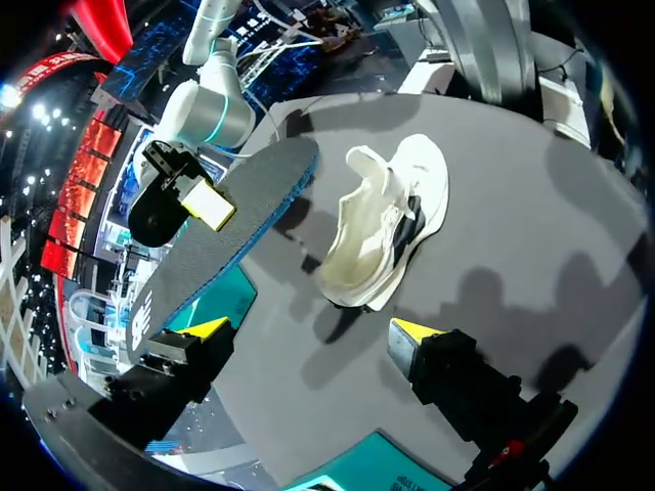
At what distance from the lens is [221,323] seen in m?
0.093

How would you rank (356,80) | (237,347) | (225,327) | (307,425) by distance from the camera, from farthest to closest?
(356,80), (237,347), (307,425), (225,327)

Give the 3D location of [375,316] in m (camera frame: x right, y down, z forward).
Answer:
(0.085, 0.111, 0.317)

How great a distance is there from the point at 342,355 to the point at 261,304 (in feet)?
0.777

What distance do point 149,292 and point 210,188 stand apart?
106 mm

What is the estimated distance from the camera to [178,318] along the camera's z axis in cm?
57.9

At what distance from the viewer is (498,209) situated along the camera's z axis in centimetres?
23.8

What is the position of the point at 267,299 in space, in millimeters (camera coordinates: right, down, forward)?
(-120, 123, 472)

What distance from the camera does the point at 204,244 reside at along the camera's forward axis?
0.443 ft

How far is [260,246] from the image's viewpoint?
54.7cm

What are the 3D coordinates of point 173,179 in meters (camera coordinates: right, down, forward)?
(-0.139, -0.062, 0.163)

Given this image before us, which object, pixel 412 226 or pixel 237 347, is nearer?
pixel 412 226

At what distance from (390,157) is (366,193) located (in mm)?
167

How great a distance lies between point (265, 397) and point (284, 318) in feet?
0.655

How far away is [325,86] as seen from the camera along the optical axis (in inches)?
78.41

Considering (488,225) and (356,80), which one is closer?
(488,225)

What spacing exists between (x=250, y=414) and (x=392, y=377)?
385 mm

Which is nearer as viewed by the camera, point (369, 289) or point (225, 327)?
point (225, 327)

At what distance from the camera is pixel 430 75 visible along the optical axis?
61.7 cm

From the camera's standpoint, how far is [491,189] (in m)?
0.250

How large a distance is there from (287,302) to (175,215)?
29.4 centimetres

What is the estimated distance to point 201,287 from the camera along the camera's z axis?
114 mm

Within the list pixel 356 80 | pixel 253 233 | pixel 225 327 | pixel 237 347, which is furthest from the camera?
pixel 356 80
